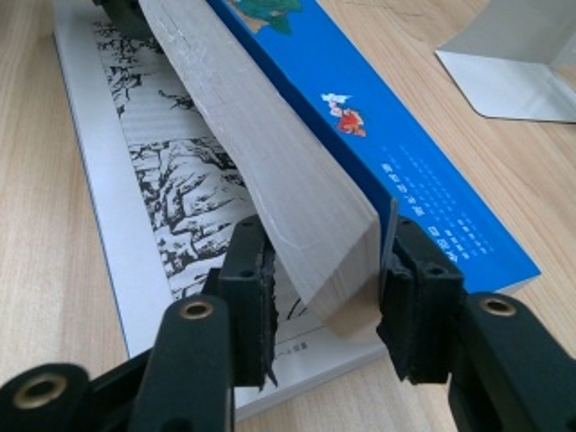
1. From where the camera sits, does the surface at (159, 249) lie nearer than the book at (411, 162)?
Yes
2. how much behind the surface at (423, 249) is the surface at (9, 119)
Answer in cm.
10.6 cm behind.
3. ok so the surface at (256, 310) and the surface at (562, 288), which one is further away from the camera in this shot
That would be the surface at (562, 288).
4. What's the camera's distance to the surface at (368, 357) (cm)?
It's roughly 15.5 cm from the lens.
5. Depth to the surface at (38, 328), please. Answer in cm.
Looks like 13.9 cm.
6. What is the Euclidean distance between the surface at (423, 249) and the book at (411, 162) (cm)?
About 11.3 cm apart.
